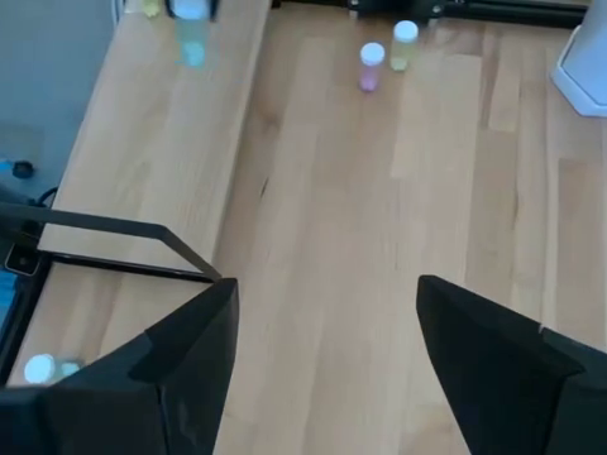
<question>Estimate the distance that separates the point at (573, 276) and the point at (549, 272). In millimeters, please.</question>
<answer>Around 24 mm, point to point.</answer>
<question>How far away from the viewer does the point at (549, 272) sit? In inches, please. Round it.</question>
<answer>Approximately 17 in.</answer>
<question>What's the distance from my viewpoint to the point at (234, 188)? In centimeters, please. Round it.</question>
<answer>Estimated at 50 cm.</answer>
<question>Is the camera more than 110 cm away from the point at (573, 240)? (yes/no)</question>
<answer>no</answer>
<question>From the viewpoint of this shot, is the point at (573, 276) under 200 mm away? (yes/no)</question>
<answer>no</answer>
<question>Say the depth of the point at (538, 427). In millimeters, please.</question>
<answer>I'd estimate 65 mm.</answer>
